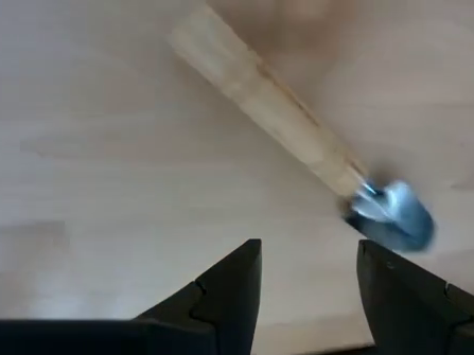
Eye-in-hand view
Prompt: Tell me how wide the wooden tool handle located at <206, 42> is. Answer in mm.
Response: 18 millimeters

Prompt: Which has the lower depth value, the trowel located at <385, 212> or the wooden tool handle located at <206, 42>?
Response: the wooden tool handle

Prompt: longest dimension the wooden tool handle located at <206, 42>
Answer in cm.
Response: 10 centimeters

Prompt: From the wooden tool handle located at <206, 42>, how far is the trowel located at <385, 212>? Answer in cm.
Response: 11 centimeters

